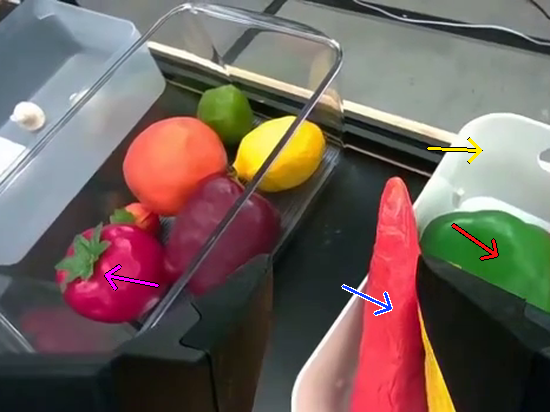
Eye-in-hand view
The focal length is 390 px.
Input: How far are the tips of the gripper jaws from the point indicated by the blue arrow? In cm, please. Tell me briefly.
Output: 6.9 centimeters away.
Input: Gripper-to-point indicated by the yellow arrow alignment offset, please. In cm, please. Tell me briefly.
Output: Move the gripper 8.4 centimeters right and 1.0 centimeters up.
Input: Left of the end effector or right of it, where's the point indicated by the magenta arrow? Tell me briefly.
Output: Left for the point indicated by the magenta arrow.
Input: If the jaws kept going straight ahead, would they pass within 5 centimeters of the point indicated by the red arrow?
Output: no
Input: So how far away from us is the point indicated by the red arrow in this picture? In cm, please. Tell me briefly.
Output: Somewhere near 18.2 centimeters.
